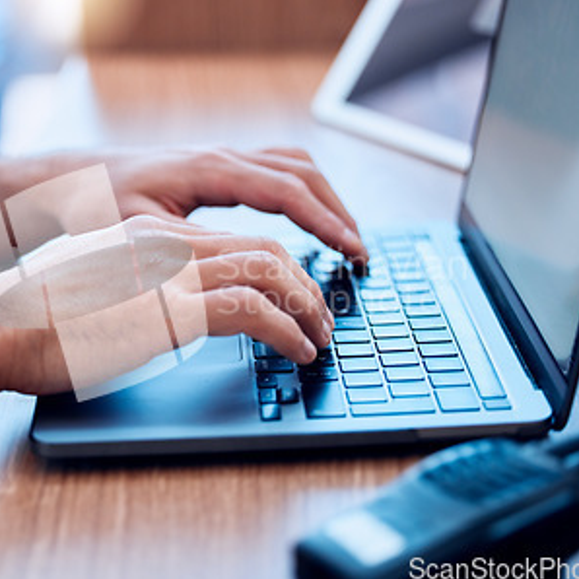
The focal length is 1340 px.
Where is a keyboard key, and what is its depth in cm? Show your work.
Position in the image: (393, 407)
Edges: (350, 410), (434, 407)
Apparent size = √((434 - 350)² + (410 - 407)²) = 84 px
True size ≈ 3.6 cm
Depth = focal length × true size / apparent size = 1340 × 3.6 / 84 = 57.4 cm
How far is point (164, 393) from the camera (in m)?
0.590
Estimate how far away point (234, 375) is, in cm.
60.4
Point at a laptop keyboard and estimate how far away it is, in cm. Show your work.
Position in the image: (375, 346)
Edges: (255, 368), (451, 333)
Apparent size = √((451 - 255)² + (368 - 333)²) = 199 px
True size ≈ 9.2 cm
Depth = focal length × true size / apparent size = 1340 × 9.2 / 199 = 61.9 cm
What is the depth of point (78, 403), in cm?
58.6
